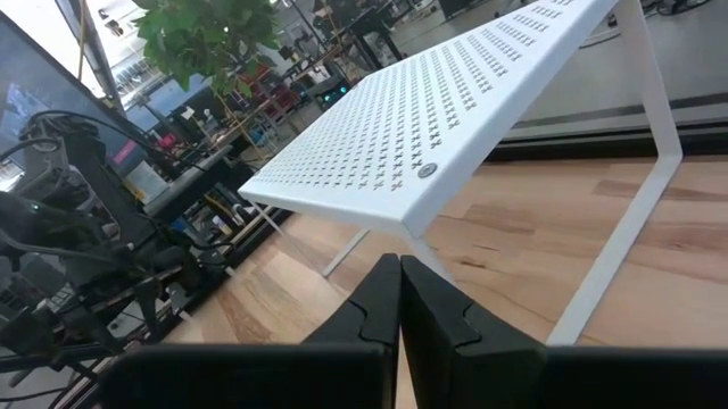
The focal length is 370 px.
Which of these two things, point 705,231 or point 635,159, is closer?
point 705,231

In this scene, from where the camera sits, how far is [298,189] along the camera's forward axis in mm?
278

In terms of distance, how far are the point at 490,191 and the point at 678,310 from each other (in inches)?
8.65

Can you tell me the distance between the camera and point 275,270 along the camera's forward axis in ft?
1.949

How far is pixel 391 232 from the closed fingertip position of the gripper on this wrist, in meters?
0.058

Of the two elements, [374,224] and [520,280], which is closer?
[374,224]

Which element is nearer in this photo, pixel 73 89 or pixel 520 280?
pixel 520 280

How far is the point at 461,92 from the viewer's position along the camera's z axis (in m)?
0.227

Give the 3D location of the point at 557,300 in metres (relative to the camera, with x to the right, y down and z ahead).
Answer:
(0.136, 0.066, 0.260)

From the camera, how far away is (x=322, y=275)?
0.492 meters

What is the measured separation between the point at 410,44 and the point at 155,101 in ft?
10.260

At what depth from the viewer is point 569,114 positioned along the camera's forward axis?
7.022 feet

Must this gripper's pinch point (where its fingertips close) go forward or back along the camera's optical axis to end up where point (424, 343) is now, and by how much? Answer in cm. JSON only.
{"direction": "back", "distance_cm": 3.5}

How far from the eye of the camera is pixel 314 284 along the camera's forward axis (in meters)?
0.487

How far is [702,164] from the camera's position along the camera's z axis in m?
0.275

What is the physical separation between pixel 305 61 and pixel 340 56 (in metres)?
0.448

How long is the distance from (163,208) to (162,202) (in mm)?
30

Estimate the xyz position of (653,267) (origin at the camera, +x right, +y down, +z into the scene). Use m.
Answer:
(0.187, 0.039, 0.237)

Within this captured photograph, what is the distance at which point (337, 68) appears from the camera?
4.675 meters

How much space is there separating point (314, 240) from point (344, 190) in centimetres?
39.4

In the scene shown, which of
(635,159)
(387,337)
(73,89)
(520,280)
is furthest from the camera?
(73,89)

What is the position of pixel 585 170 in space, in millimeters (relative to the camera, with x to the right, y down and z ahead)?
(206, -34, 345)

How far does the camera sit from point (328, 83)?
469.8 centimetres

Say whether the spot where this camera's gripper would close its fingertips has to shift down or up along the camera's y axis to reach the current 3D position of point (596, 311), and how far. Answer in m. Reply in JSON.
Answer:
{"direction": "down", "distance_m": 0.049}

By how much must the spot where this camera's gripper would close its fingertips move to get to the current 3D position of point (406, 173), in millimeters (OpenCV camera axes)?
(10, -35, 74)

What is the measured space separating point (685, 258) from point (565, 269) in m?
0.070

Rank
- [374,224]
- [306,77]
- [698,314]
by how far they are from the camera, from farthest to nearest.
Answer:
[306,77] > [698,314] > [374,224]
